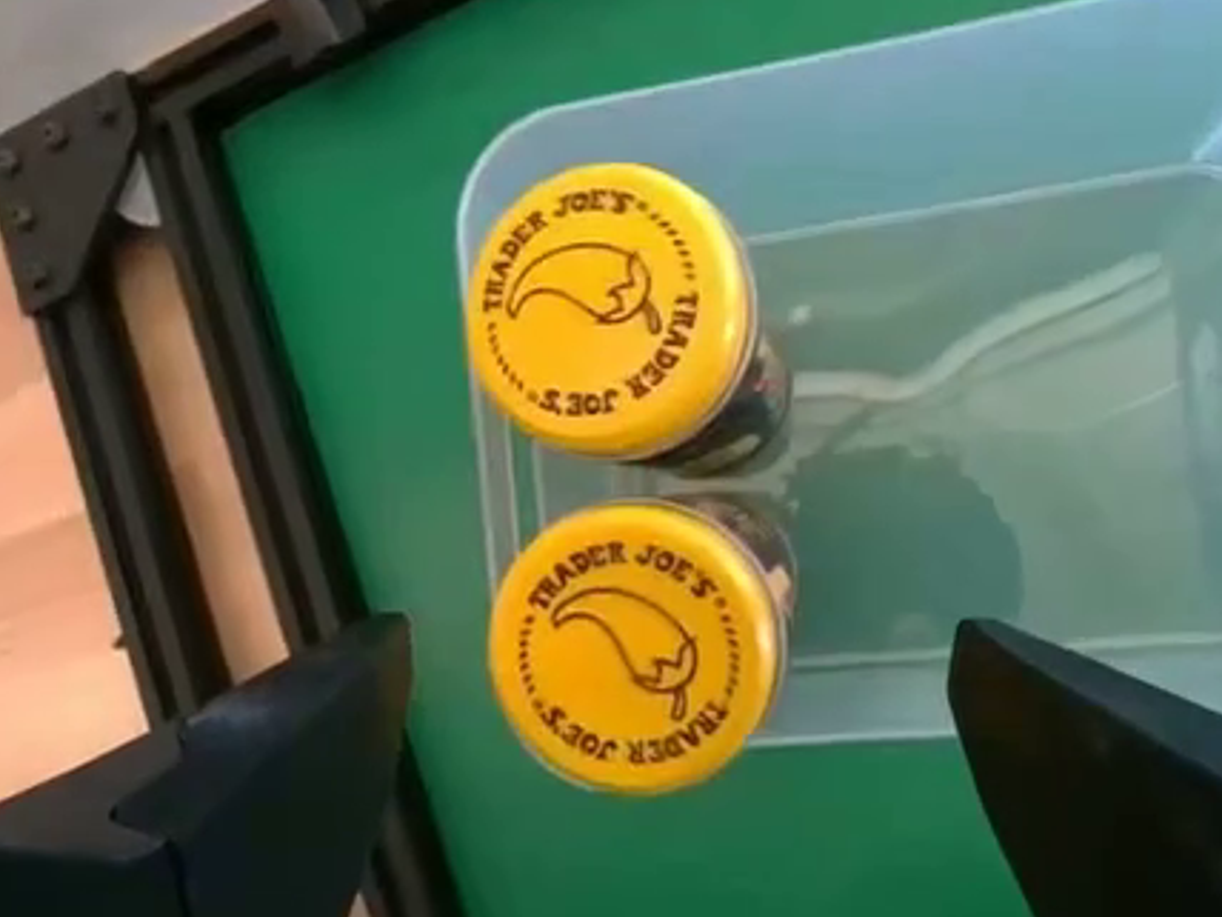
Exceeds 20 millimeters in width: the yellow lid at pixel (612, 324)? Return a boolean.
true

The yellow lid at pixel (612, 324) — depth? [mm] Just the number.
154

